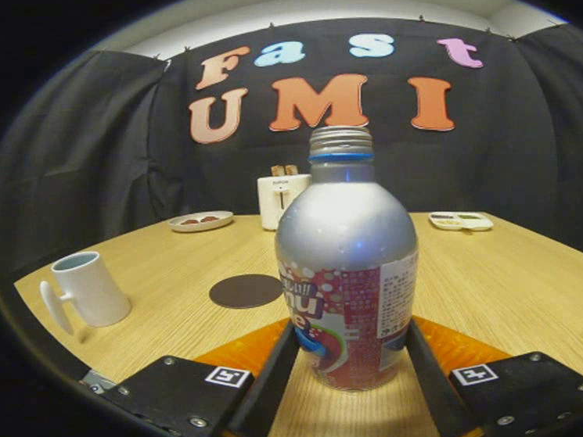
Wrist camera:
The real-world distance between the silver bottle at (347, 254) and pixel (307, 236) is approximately 2 centimetres.
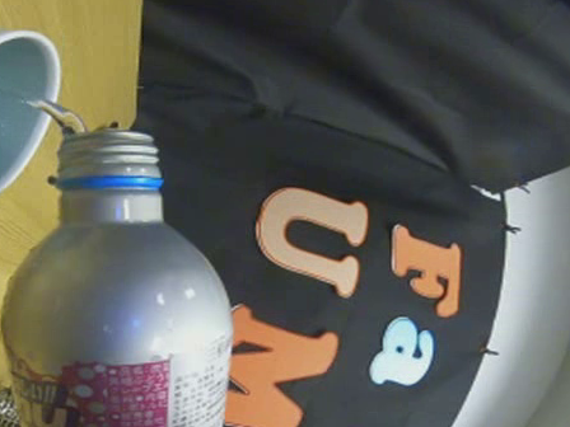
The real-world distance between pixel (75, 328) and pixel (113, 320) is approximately 1 centimetre.
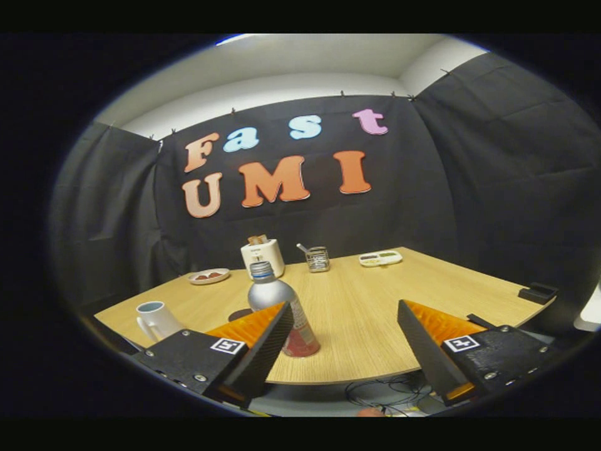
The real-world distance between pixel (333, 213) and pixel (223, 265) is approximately 72 centimetres.
